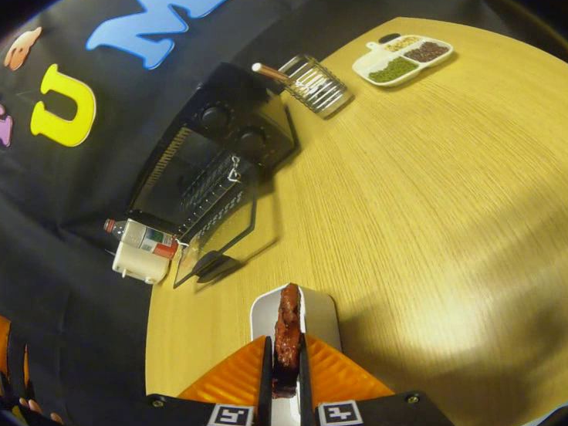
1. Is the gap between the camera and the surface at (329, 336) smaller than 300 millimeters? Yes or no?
Yes
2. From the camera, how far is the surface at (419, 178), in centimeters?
19.9 centimeters
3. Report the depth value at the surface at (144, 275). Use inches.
24.3 inches
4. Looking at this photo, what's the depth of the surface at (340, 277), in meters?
0.218 meters
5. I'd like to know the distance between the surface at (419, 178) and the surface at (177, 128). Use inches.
12.3 inches
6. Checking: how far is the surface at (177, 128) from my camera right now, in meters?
0.315 meters
